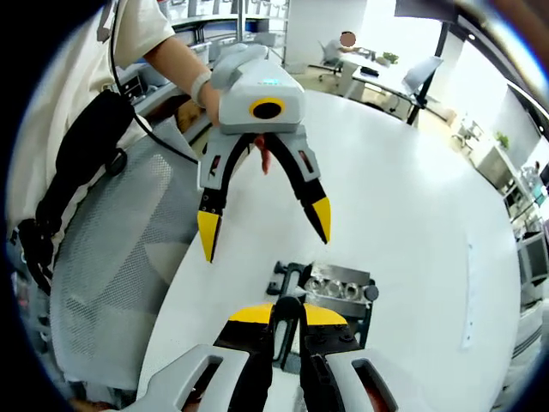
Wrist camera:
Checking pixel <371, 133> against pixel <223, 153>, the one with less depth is pixel <223, 153>.
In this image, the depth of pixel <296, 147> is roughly 18 centimetres.
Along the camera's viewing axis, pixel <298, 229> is 29 centimetres out.
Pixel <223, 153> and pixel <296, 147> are 8 centimetres apart.
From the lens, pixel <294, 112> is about 13 centimetres away.
